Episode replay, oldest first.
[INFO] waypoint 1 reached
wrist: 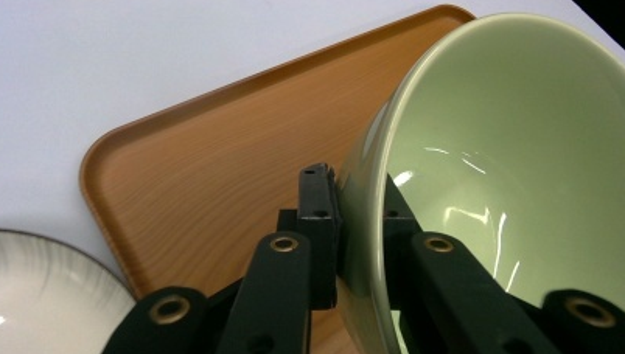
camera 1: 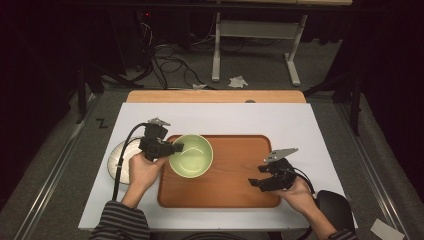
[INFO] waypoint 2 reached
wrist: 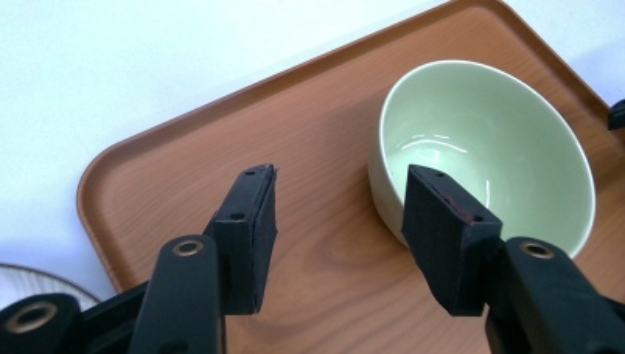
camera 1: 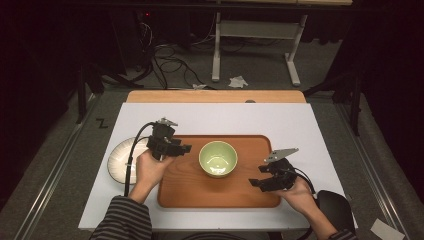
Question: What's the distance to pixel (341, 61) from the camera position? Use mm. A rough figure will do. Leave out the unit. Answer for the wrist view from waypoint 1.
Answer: 289

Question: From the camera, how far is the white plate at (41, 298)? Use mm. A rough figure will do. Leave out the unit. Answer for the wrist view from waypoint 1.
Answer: 167

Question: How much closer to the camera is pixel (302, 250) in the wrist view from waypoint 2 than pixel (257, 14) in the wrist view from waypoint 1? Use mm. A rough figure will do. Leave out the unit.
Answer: 87

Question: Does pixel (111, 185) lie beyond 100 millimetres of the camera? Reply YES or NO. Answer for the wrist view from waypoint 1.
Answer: YES

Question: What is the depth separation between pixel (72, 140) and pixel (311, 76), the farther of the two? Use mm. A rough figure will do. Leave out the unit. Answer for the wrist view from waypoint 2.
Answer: 51

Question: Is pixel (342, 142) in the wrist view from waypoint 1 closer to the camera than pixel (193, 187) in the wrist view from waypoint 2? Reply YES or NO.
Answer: NO

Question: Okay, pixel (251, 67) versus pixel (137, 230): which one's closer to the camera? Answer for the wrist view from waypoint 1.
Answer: pixel (137, 230)

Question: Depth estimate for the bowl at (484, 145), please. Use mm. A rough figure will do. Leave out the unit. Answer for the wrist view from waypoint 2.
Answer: 227

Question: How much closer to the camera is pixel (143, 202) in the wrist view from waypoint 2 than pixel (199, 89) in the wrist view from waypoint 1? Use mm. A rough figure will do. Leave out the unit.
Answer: 54

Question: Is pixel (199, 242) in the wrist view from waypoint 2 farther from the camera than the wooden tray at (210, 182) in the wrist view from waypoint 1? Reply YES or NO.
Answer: NO

